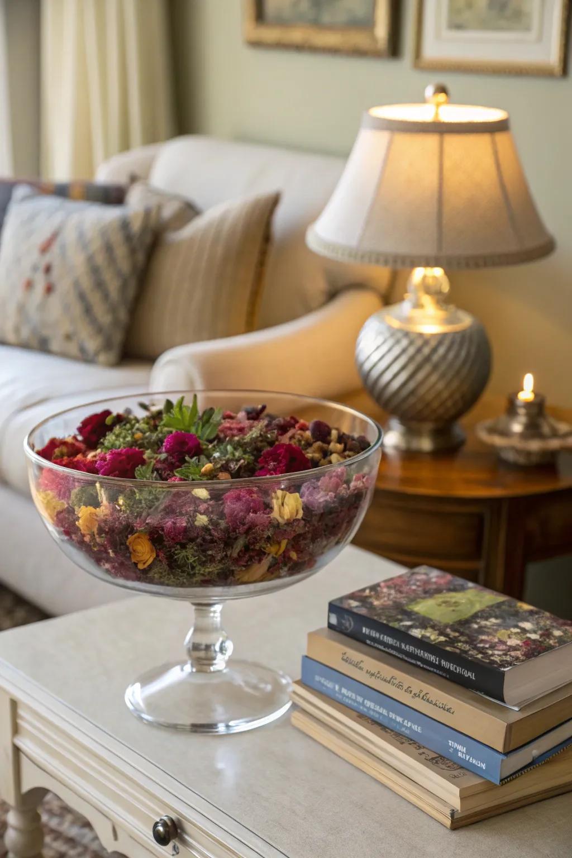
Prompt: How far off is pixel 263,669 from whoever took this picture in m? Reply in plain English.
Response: Estimated at 1.59 m.

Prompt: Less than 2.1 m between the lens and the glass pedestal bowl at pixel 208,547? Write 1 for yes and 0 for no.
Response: 1

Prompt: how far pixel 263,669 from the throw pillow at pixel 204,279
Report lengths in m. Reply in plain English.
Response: My estimate is 1.06 m.

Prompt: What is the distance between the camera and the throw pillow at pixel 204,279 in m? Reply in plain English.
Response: It's 2.54 m away.

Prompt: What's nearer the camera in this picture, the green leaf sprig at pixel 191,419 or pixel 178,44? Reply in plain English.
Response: The green leaf sprig at pixel 191,419, I think.

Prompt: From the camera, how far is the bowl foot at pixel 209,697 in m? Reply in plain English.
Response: Estimated at 1.54 m.

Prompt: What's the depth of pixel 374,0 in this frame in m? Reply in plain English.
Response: The camera is 2.66 m from pixel 374,0.

